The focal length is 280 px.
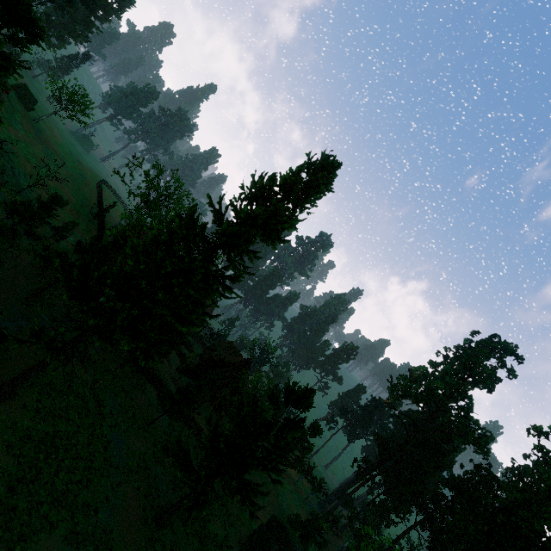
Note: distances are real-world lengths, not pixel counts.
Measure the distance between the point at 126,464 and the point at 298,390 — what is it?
1376 cm

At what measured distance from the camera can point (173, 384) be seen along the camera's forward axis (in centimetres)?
3594

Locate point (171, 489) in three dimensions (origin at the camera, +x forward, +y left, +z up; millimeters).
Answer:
(22422, 8443, -17412)

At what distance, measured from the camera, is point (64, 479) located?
16.1 m

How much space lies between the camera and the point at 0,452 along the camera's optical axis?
14.4 metres

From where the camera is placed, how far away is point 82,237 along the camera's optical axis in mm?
39844

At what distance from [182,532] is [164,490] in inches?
121

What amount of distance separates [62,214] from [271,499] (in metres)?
49.8

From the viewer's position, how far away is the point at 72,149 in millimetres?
69250

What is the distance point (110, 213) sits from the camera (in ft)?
233

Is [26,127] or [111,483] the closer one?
[111,483]

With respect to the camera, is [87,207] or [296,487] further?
[296,487]

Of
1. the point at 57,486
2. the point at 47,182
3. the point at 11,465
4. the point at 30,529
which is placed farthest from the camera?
the point at 47,182

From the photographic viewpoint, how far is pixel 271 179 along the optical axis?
1666 cm

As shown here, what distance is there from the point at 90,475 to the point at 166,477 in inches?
282

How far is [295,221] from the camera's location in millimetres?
17656

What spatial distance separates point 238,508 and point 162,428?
515 inches

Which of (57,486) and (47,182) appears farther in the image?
(47,182)

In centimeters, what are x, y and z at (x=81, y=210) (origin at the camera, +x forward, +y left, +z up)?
(4444, 3131, 1048)

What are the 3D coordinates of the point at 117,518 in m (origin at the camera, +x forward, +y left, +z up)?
(17.19, 9.86, -15.17)

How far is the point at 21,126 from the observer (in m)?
40.7

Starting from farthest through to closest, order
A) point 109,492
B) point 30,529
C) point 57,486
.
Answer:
point 109,492
point 57,486
point 30,529

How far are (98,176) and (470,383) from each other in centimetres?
10231
